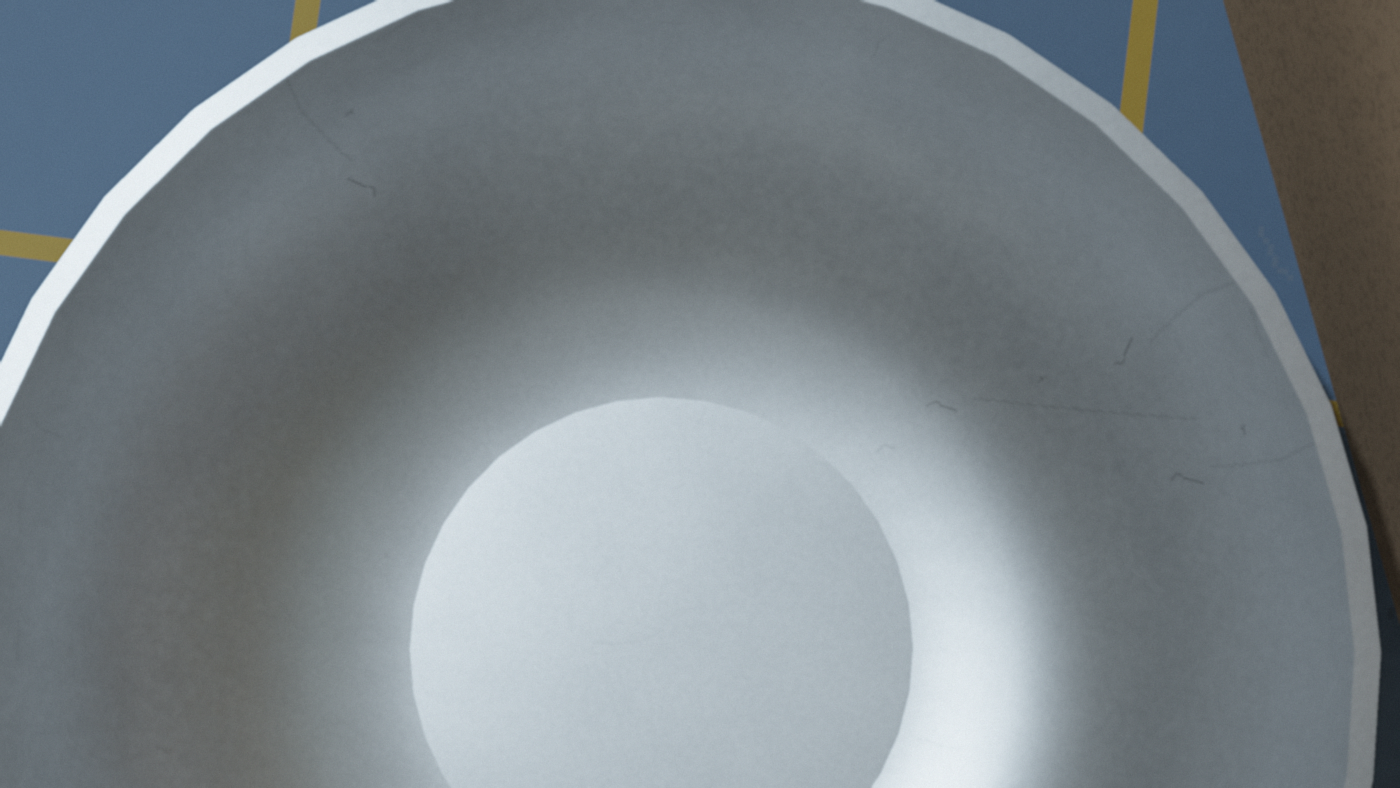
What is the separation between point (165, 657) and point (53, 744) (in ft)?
0.067

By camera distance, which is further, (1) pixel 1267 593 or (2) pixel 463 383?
(2) pixel 463 383

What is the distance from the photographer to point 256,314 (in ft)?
1.087

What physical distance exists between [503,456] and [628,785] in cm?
4.7

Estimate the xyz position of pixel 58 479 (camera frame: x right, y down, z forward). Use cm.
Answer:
(-7.8, 1.0, 31.6)

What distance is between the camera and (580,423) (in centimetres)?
34.7

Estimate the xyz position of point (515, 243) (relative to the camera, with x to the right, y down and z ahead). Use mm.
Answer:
(-24, -20, 341)

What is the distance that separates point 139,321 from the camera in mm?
319

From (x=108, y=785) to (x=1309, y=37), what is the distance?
0.174 m

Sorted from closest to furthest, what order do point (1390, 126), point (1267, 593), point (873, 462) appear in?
point (1390, 126)
point (1267, 593)
point (873, 462)

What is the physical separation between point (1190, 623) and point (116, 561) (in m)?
0.135

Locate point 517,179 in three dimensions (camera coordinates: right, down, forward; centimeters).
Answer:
(-2.4, -2.8, 33.6)

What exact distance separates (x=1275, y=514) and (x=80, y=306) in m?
0.145

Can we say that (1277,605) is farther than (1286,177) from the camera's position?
No

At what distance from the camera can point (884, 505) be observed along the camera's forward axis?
0.346 metres

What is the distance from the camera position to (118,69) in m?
0.355

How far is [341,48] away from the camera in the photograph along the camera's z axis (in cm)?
30.5

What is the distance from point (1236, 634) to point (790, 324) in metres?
0.071

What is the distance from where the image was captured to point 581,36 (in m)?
0.320

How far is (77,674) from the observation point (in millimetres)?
321

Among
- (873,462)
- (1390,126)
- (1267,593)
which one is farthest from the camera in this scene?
(873,462)

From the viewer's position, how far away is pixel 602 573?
345 mm
